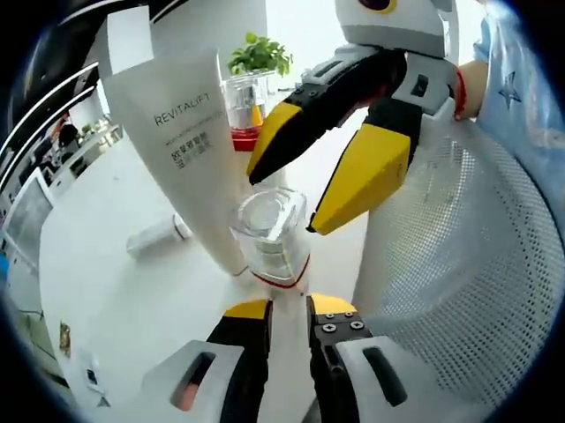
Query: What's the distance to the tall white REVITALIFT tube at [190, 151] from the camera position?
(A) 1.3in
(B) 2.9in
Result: (B)
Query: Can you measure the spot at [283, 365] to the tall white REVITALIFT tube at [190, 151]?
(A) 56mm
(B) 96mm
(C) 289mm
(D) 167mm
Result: (D)
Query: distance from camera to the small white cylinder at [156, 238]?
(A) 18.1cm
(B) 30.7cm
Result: (A)
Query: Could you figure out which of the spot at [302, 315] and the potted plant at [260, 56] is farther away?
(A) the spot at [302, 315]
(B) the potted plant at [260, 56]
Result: (B)
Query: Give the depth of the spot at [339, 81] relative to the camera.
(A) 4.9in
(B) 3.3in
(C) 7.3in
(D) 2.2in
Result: (B)
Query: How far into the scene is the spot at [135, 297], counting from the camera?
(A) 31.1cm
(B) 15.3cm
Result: (B)
